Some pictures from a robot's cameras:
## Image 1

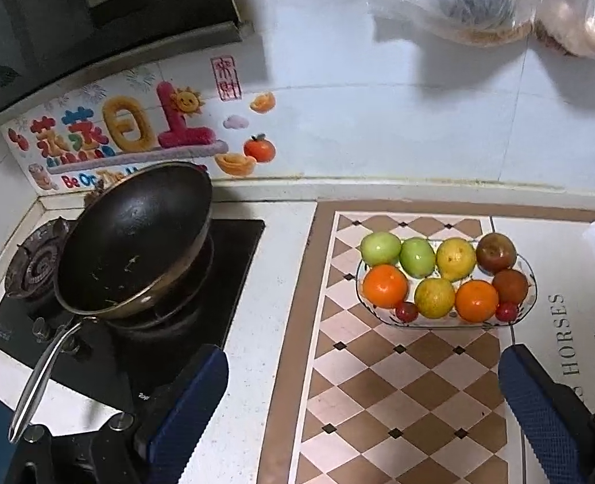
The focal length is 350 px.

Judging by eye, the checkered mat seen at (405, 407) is 0.395 m from the camera.
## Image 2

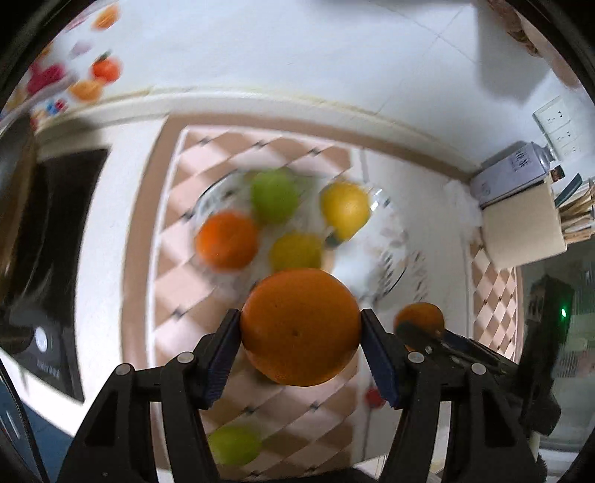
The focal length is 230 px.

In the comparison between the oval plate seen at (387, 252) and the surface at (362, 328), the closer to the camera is the surface at (362, 328).
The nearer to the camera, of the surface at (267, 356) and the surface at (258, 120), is the surface at (267, 356).
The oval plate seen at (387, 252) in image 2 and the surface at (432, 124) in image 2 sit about 0.262 m from each other.
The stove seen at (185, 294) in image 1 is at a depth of 0.504 m.
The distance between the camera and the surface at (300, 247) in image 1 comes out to 0.608 m.
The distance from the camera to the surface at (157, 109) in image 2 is 0.260 m.
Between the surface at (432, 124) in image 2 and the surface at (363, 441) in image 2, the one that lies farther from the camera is the surface at (432, 124) in image 2.
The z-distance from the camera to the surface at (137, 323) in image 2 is 0.216 m.
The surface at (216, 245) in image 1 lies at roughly 0.644 m from the camera.
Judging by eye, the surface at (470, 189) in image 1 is 0.585 m from the camera.
